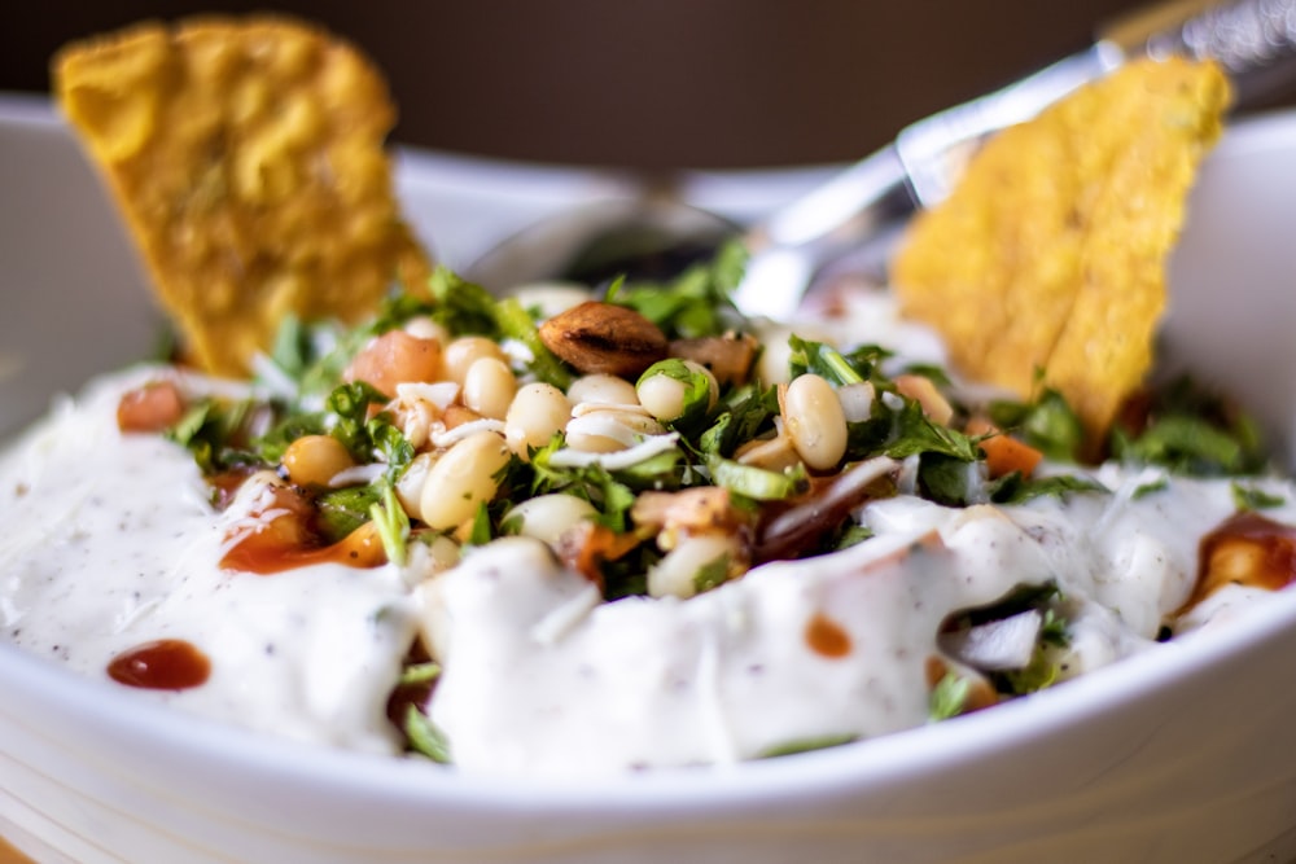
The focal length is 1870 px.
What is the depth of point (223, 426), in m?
0.236
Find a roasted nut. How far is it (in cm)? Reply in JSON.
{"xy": [604, 340], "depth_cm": 21.0}
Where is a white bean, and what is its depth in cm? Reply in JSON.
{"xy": [463, 479], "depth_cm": 19.4}
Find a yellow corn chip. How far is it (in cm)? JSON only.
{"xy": [1067, 238], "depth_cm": 25.8}
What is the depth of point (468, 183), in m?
0.336
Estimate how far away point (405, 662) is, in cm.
18.7
